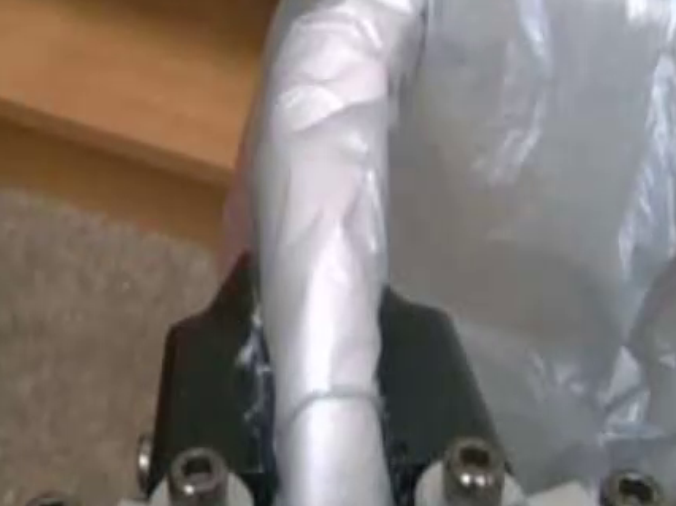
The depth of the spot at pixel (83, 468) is 40.2 cm.
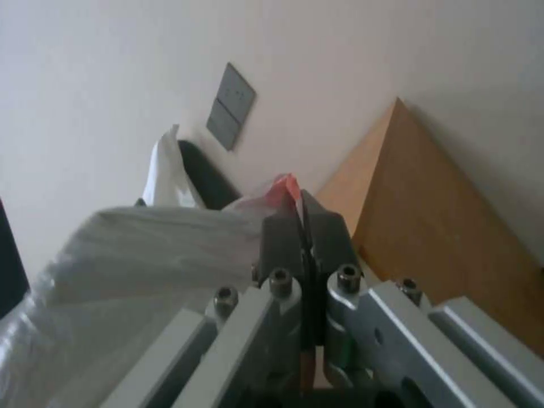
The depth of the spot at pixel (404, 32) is 47.9 cm.
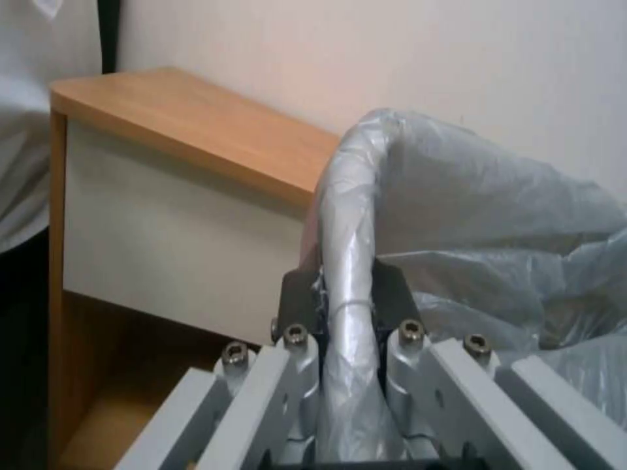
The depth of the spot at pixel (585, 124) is 68.3 cm.
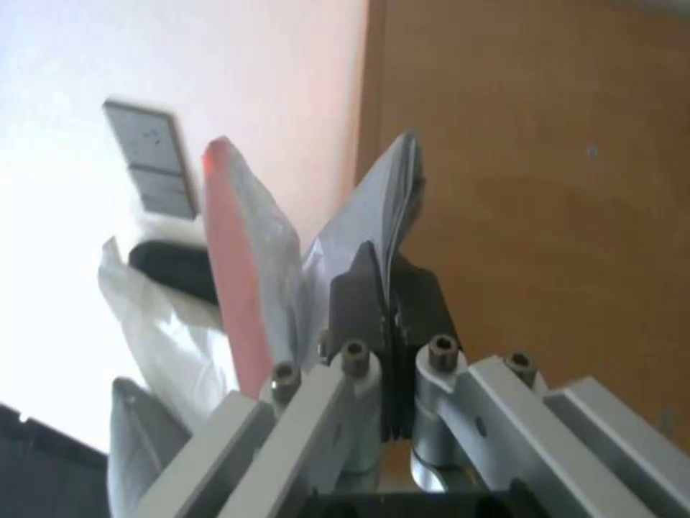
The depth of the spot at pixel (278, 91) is 42.8 cm.
